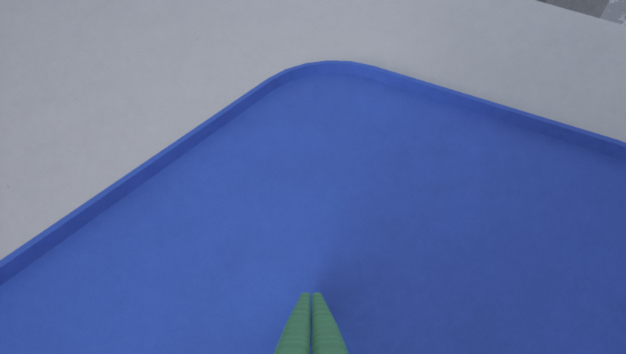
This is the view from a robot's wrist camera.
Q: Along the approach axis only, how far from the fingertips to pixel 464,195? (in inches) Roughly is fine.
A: 2 inches
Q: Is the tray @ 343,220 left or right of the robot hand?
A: right
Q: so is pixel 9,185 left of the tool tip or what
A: yes
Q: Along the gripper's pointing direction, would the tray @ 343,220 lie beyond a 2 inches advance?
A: no
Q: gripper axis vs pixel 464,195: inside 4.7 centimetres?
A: no
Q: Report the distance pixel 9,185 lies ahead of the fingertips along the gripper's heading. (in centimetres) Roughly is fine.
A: 7 centimetres
